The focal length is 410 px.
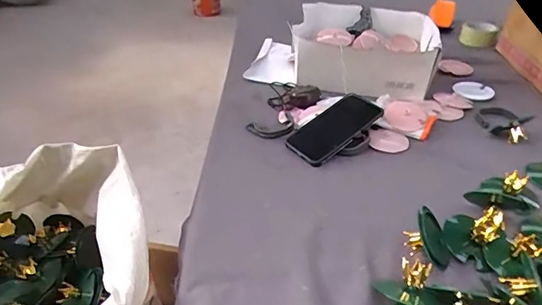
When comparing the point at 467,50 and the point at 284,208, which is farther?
the point at 467,50

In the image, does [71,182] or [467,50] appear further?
[467,50]

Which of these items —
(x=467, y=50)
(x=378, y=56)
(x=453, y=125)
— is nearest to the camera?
(x=453, y=125)

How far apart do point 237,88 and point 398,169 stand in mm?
358

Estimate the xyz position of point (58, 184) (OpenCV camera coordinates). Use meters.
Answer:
(-0.348, 0.052, 0.663)

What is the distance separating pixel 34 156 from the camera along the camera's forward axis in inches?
24.31

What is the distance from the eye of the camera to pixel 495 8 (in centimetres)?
116.7

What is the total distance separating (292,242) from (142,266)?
18.1 cm

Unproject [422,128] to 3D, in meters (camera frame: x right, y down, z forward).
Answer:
(0.262, -0.042, 0.703)

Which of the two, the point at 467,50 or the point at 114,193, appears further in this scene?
the point at 467,50

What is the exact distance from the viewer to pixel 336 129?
69.5 centimetres

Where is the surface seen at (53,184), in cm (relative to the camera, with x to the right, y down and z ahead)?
(-35.5, 5.3, 66.2)

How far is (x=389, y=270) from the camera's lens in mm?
470

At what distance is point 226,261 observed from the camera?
1.588 ft

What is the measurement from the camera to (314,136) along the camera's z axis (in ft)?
2.263

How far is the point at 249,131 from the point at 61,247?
0.360 m

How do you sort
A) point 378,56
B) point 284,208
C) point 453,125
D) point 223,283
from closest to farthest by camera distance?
point 223,283 → point 284,208 → point 453,125 → point 378,56

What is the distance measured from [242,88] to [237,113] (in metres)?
0.141

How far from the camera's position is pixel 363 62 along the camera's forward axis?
0.778 metres

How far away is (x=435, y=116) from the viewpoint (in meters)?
0.741

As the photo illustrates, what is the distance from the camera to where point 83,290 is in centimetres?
61.6

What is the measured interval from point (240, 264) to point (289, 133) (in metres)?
0.284

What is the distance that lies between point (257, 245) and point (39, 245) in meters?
0.409
